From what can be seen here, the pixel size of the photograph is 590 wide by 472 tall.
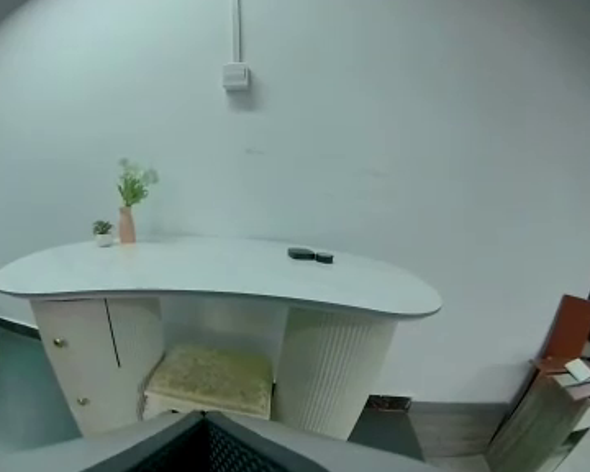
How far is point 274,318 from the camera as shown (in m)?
0.885

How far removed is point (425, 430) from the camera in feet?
2.719

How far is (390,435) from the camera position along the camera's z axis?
0.800 metres

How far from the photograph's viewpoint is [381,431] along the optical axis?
2.682ft

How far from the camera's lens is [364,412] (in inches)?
36.67

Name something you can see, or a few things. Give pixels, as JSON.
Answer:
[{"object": "ribbed pedestal", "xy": [338, 366]}, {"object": "drawer cabinet", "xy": [84, 348]}]
